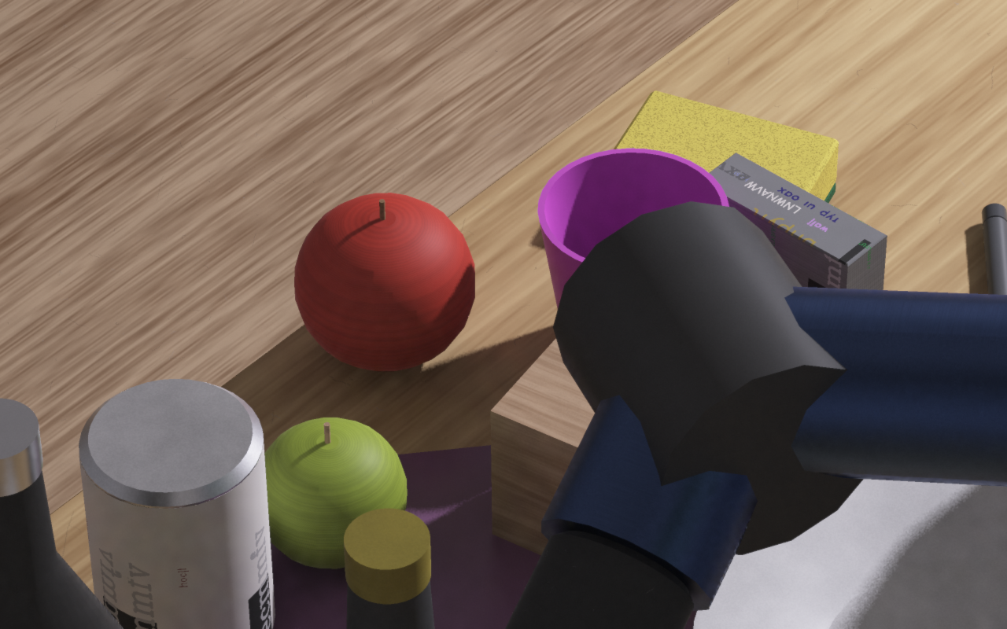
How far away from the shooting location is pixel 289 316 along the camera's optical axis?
290.4 cm

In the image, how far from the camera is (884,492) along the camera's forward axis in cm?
168.9

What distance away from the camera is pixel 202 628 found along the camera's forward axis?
1.605m

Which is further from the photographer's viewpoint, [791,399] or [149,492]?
[149,492]

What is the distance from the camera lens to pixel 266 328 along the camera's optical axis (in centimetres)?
289.4

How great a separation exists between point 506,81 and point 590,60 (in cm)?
7.2

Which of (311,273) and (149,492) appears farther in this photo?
(311,273)

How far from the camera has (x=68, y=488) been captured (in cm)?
277.1

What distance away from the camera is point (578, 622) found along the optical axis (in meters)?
1.232

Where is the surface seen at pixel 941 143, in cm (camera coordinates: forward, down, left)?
(189.0, -8.2, -21.0)

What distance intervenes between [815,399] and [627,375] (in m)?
0.061

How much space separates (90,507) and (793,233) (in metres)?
0.348

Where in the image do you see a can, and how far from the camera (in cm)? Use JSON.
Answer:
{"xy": [178, 508], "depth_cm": 155.7}

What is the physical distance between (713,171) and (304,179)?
1280mm

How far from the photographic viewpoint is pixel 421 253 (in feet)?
5.672

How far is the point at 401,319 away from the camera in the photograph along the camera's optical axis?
1.727 meters

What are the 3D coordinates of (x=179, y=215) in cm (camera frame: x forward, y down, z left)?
(299.0, -7.5, 24.5)

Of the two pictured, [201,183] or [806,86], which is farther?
[201,183]
